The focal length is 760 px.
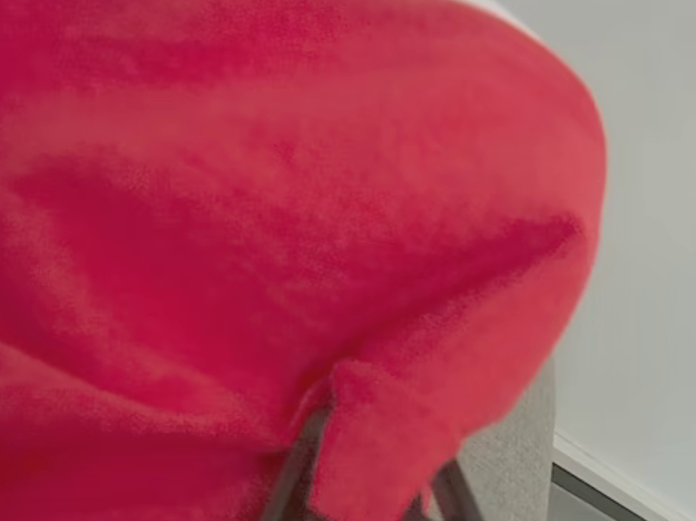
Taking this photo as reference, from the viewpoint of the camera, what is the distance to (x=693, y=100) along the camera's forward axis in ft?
1.27

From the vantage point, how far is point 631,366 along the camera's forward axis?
54.0cm

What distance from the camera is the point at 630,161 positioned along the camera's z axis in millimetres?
422

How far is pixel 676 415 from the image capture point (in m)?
0.56

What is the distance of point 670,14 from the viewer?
1.191ft

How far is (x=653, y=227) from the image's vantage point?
0.45m
